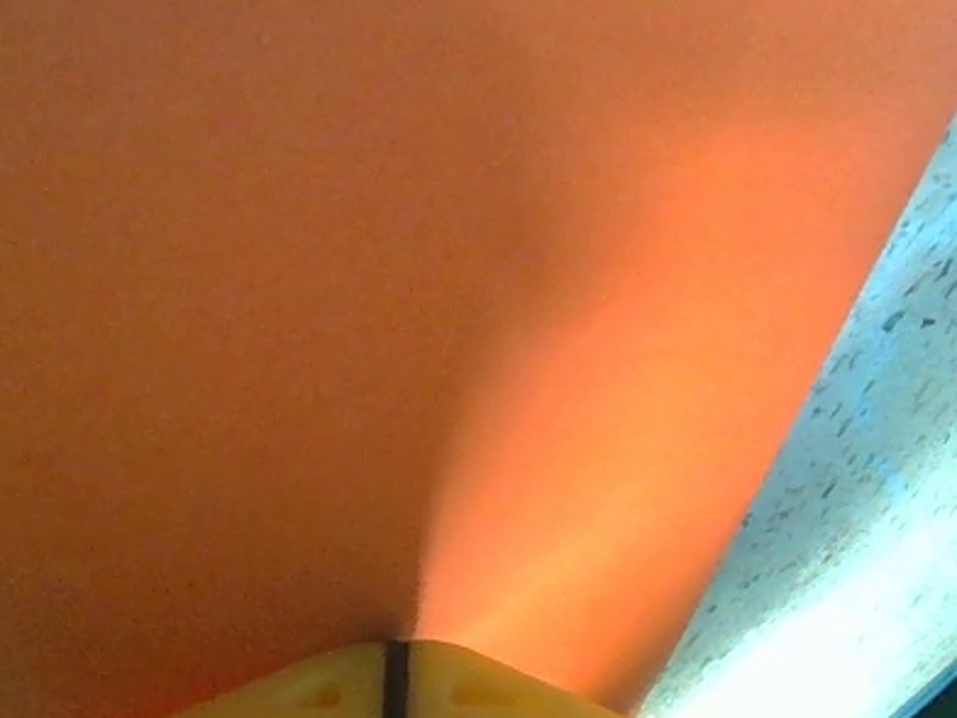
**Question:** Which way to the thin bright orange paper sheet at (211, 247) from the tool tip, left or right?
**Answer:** For the thin bright orange paper sheet at (211, 247), it's left.

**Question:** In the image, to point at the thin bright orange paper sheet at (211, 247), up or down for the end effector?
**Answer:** Nudge it up.

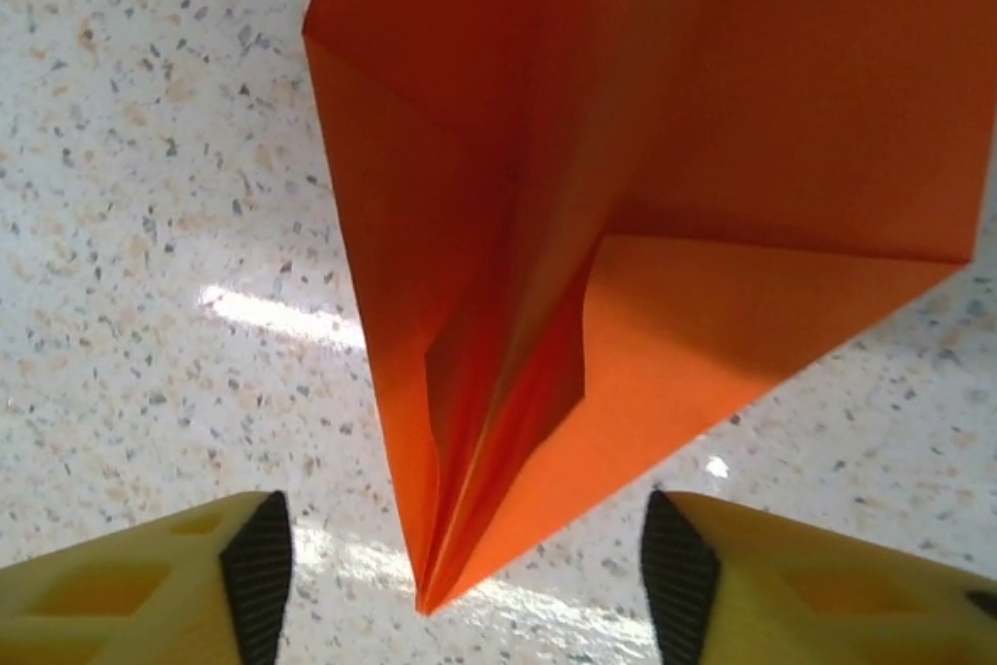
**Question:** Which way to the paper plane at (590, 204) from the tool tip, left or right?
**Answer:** For the paper plane at (590, 204), it's right.

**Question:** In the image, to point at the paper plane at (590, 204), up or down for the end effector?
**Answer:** Nudge it up.

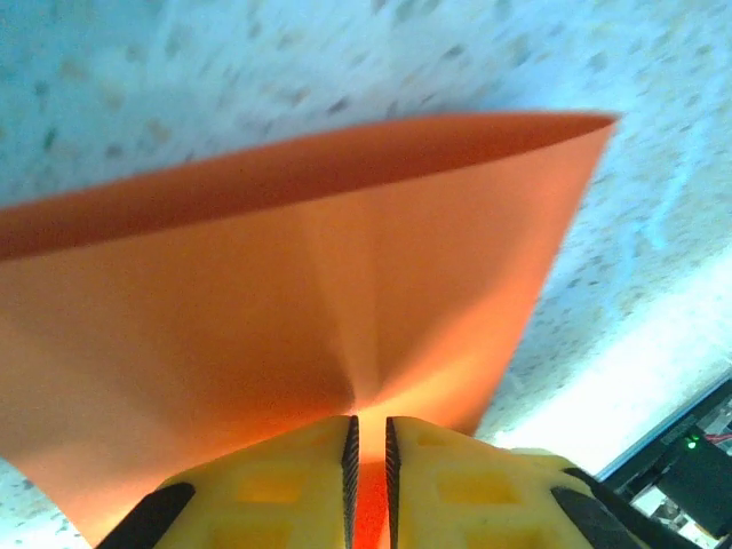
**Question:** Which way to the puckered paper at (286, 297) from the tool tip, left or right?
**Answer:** For the puckered paper at (286, 297), it's left.

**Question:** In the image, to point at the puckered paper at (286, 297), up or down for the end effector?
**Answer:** Nudge it up.

